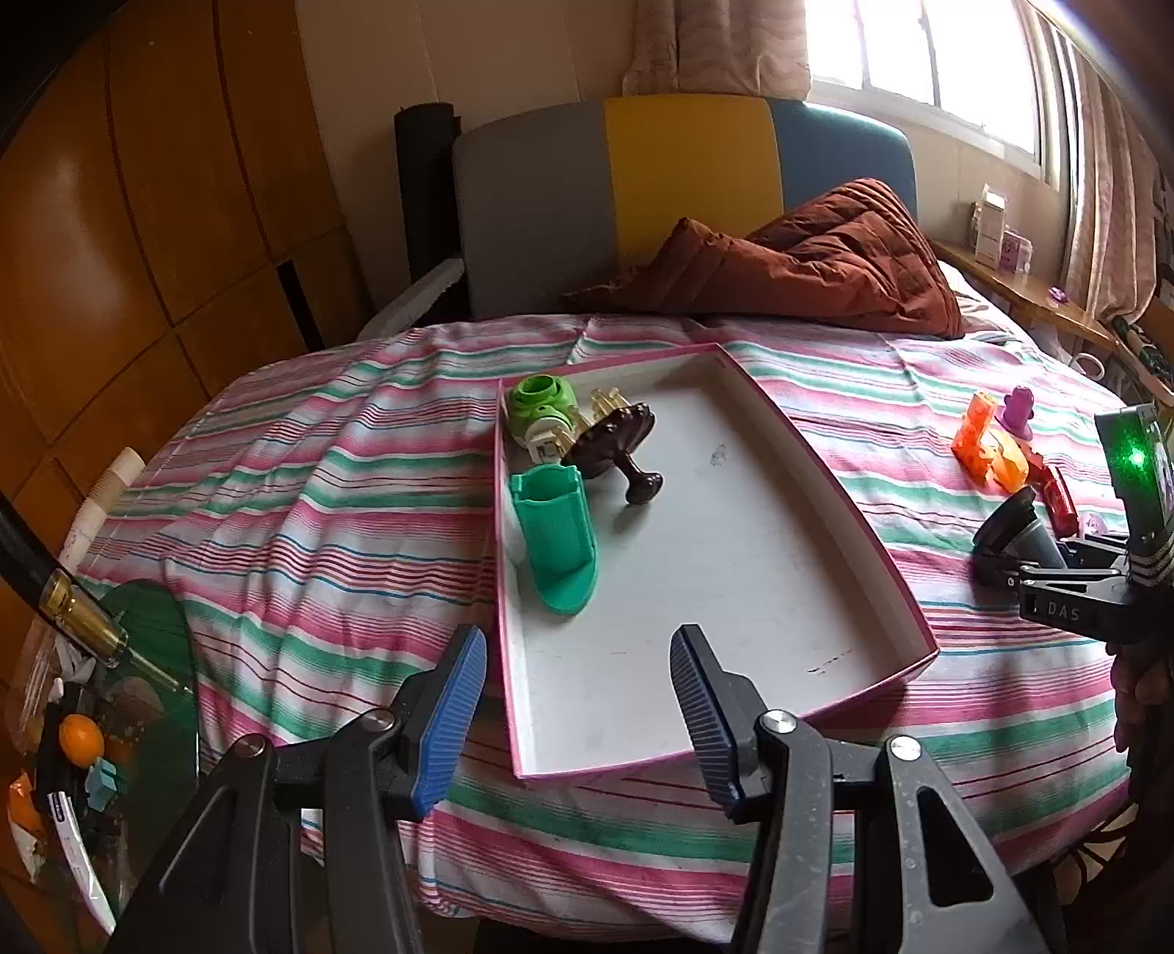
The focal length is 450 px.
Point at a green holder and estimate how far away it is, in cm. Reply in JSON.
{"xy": [548, 494], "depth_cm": 22.4}
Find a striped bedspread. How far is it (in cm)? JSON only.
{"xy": [315, 521], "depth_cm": 31.7}
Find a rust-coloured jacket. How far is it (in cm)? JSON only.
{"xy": [850, 260], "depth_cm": 42.8}
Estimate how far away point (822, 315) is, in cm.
41.7
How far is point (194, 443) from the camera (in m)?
0.503
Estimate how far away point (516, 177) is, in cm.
81.6
